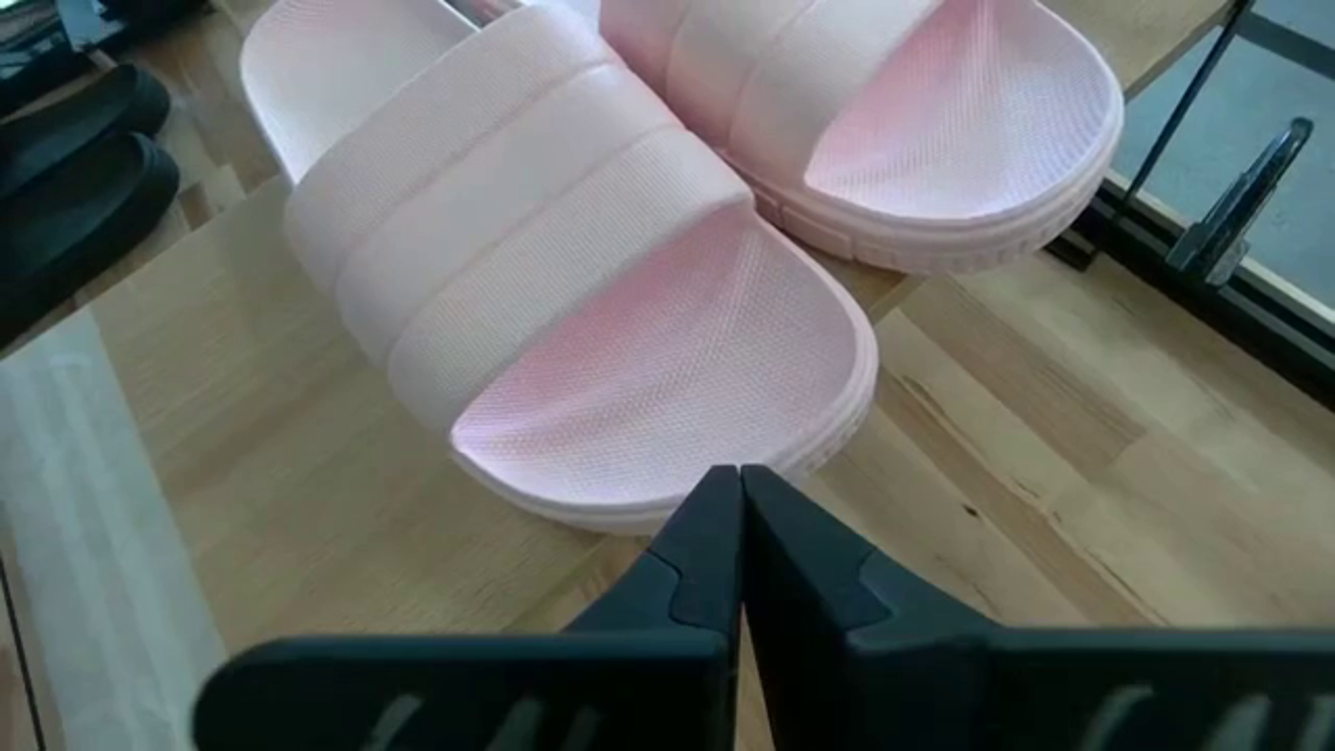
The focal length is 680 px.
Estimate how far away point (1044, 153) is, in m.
0.163
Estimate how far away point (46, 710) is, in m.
0.177
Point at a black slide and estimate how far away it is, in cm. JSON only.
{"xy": [86, 211], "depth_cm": 45.6}
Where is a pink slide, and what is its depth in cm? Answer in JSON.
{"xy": [605, 330], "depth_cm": 16.2}
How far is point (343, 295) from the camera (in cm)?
16.0
